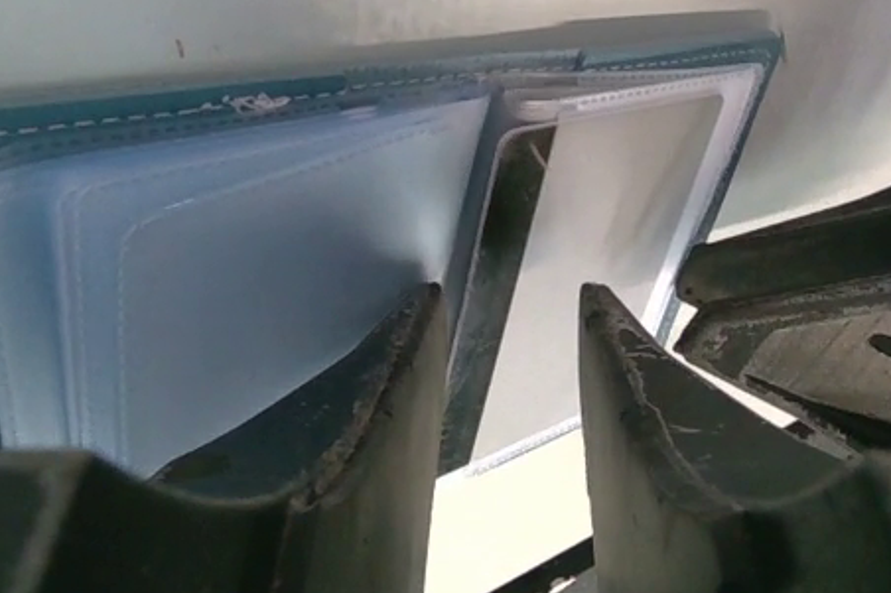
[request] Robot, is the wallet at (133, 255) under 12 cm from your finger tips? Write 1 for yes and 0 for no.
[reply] 1
